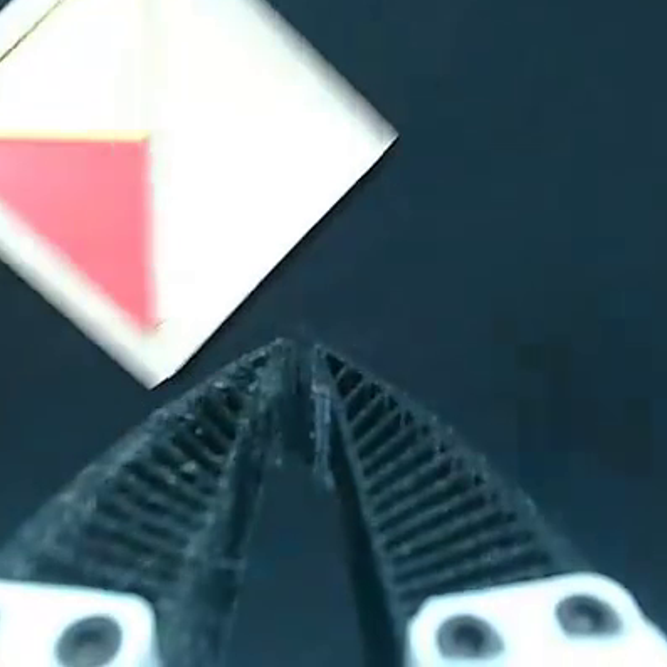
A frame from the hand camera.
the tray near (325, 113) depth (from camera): 27.1 centimetres
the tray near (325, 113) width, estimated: 12.2 centimetres
